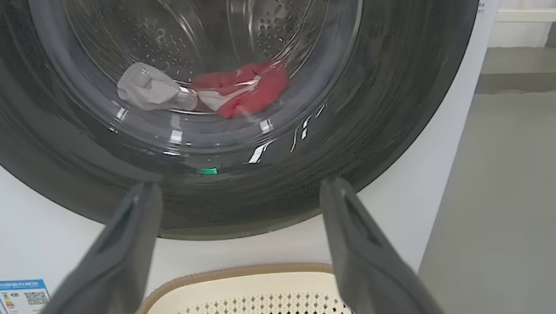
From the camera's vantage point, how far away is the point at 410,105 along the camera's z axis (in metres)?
0.419

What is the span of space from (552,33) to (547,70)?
13.6 centimetres

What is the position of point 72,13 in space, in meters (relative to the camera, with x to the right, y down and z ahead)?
(-0.199, -0.139, 0.382)

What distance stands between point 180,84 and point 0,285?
34.8 cm

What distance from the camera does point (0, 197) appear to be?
1.422ft

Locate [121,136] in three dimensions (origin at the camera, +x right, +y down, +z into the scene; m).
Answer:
(-0.171, -0.022, 0.441)

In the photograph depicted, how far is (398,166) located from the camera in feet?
1.589

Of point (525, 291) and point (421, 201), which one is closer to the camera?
point (421, 201)

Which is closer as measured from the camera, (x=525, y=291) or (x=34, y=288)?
(x=34, y=288)

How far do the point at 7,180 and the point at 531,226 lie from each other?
974 mm

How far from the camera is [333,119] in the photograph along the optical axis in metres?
0.448

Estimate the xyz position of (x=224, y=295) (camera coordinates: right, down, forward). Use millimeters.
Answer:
(-72, 186, 552)

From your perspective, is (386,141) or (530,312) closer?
(386,141)

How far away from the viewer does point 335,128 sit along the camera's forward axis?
1.471 ft

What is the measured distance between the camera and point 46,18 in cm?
35.9

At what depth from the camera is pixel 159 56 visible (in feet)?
1.429

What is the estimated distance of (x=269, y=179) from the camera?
0.466 metres

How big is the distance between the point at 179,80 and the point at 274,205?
0.579ft

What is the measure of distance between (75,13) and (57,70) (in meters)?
0.058

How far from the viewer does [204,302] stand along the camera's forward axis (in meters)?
0.544

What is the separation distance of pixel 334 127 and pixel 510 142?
3.193 feet
